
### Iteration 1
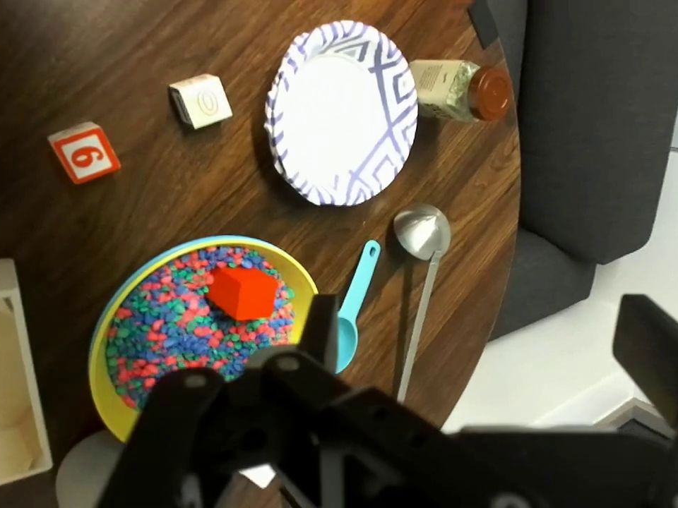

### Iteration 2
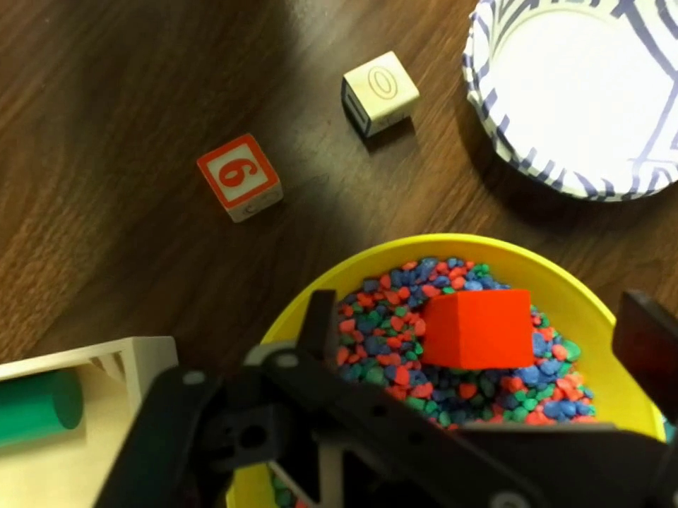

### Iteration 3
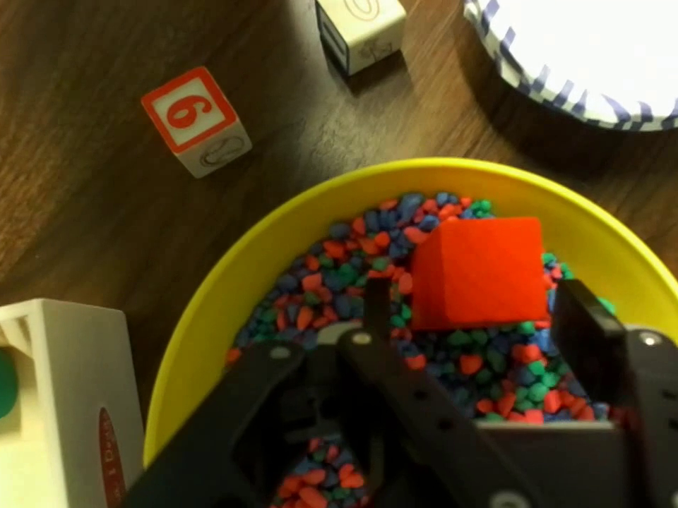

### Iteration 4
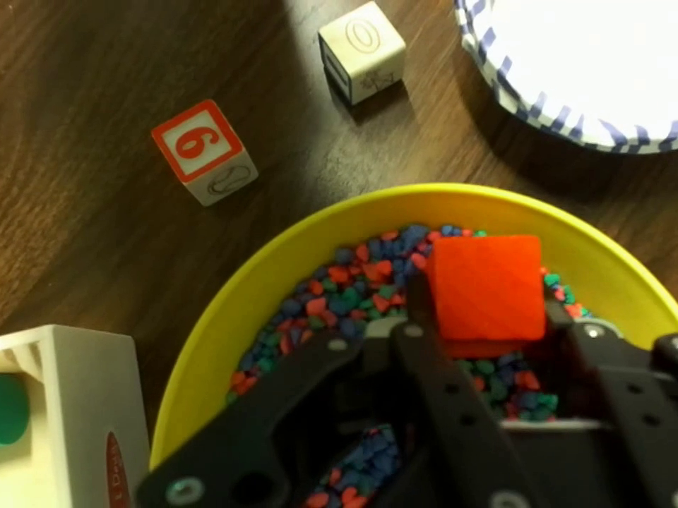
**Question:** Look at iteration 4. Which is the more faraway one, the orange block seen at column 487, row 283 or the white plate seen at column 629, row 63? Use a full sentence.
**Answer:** Of the pair the orange block seen at column 487, row 283 and the white plate seen at column 629, row 63, the one farther out is the white plate.

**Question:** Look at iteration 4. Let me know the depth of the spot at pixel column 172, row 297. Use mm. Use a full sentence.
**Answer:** The spot at pixel column 172, row 297 sits 243 mm from the camera.

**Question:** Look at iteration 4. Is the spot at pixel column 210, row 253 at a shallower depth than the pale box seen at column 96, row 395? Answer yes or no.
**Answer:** no

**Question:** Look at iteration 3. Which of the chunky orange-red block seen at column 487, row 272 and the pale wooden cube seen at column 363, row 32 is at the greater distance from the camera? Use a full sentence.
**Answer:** Looking at the chunky orange-red block seen at column 487, row 272 and the pale wooden cube seen at column 363, row 32, the one further back is the pale wooden cube.

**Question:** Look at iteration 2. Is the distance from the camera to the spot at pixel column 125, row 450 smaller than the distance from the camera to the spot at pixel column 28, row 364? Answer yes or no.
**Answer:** yes

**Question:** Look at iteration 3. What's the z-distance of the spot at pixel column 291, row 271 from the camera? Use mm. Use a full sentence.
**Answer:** The camera is separated from the spot at pixel column 291, row 271 by 182 mm.

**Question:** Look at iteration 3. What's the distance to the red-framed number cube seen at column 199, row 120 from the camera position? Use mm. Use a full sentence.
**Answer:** The camera sees the red-framed number cube seen at column 199, row 120 at a depth of 218 mm.

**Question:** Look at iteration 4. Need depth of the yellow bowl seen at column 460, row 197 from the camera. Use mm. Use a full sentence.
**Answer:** The depth of the yellow bowl seen at column 460, row 197 is 173 mm.

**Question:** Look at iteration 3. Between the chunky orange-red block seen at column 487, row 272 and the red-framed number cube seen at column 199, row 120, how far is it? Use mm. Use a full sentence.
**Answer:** The Euclidean distance from the red-framed number cube seen at column 199, row 120 to the chunky orange-red block seen at column 487, row 272 measures 139 mm.

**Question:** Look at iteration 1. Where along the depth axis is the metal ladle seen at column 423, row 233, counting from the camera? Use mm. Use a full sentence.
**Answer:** The metal ladle seen at column 423, row 233 sits 521 mm from the camera.

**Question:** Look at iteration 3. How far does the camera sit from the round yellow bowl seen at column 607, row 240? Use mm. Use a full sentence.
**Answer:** The round yellow bowl seen at column 607, row 240 lies at roughly 167 mm from the camera.

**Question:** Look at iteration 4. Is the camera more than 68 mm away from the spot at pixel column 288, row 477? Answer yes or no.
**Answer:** yes

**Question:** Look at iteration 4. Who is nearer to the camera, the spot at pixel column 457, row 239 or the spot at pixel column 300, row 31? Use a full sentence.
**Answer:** The nearer to the camera, of the spot at pixel column 457, row 239 and the spot at pixel column 300, row 31, is the spot at pixel column 457, row 239.

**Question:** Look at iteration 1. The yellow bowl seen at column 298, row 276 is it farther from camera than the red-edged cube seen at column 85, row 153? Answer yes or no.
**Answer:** yes

